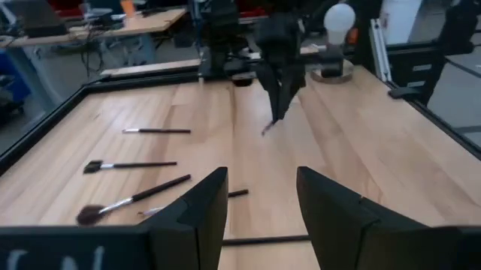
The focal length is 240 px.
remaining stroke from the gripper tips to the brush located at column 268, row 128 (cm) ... 32.0
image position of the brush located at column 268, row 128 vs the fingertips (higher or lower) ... higher
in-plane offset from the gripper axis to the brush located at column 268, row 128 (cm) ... 3.5 to the right; 7.9 down
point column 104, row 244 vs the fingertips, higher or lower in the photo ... lower
